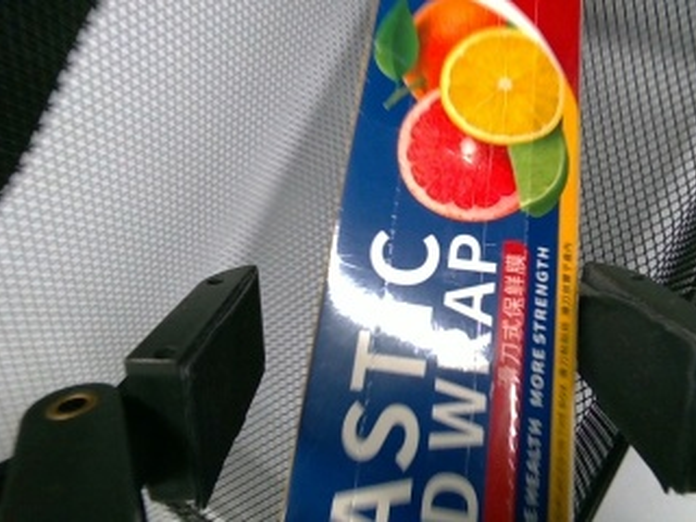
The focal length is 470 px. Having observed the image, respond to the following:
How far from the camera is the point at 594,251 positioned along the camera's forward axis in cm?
17.5

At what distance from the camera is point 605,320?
0.08 m

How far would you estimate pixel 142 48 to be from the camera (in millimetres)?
236

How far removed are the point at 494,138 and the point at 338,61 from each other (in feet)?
0.49

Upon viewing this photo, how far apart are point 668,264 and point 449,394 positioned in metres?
0.12

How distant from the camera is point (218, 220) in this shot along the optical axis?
0.24 m

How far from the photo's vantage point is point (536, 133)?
0.331ft

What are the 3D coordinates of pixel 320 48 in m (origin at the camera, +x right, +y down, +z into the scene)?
(-0.013, -0.104, 0.232)

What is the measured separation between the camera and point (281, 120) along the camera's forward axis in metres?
0.24

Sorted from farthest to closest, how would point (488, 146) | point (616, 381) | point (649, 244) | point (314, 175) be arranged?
point (314, 175) > point (649, 244) > point (488, 146) > point (616, 381)

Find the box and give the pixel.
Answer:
(453, 294)

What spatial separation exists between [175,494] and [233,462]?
162 mm

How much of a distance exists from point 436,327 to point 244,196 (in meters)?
0.17

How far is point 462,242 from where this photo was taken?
0.10m

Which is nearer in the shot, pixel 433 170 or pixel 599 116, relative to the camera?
pixel 433 170

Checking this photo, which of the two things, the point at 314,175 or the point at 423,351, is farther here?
the point at 314,175

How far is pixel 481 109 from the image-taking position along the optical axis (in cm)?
10.5

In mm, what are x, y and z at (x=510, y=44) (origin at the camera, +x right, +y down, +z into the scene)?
(38, -51, 108)
